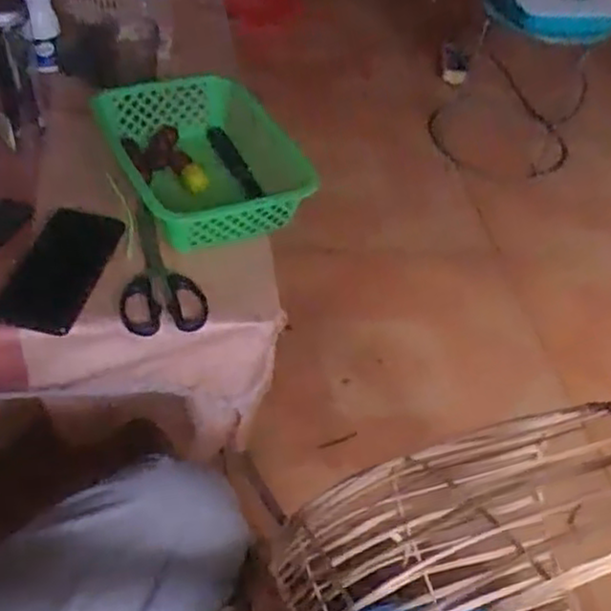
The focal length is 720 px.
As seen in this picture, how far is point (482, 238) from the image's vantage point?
1.53m

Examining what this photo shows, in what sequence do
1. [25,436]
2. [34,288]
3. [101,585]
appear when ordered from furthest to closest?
[25,436] > [34,288] > [101,585]

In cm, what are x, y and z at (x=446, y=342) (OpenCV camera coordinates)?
(26.1, 7.2, 136.8)

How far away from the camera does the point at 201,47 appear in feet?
4.34

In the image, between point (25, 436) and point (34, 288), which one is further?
point (25, 436)

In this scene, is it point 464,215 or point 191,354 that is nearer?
point 191,354

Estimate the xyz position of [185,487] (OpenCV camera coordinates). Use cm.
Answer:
(-8.2, 12.3, 47.8)

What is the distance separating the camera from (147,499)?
18.23 inches

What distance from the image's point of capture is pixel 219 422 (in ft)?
2.47

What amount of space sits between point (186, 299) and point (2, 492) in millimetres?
315

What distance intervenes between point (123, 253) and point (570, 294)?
3.299ft

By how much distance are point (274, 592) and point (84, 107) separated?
24.50 inches

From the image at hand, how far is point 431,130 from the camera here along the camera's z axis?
72.31 inches

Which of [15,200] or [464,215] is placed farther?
[464,215]

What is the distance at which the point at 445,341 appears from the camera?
4.491 feet

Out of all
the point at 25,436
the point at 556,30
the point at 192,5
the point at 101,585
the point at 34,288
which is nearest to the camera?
the point at 101,585

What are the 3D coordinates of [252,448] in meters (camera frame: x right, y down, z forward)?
(-0.086, 0.233, 1.150)

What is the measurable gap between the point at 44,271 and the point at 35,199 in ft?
0.40

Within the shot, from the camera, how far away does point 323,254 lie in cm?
143.8

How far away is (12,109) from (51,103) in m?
0.05

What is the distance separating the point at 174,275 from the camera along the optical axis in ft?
2.28

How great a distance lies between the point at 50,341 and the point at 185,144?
315 mm

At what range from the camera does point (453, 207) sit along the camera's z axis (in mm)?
1606
